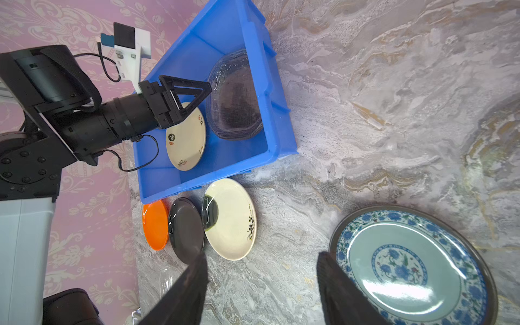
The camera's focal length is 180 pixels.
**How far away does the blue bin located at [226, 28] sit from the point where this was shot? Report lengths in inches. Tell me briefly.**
Roughly 12.2 inches.

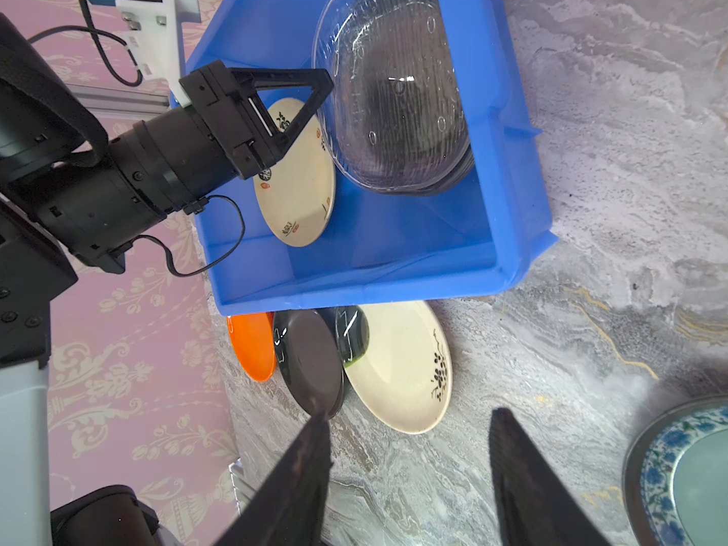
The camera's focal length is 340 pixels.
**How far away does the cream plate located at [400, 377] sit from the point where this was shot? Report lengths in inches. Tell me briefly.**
Roughly 13.8 inches.

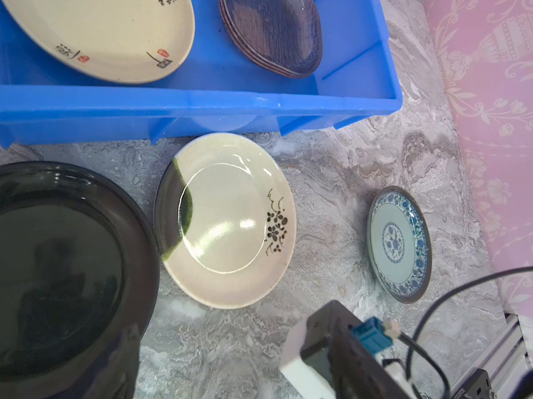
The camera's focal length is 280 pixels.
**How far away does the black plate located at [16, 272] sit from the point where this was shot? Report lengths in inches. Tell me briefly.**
Roughly 7.1 inches.

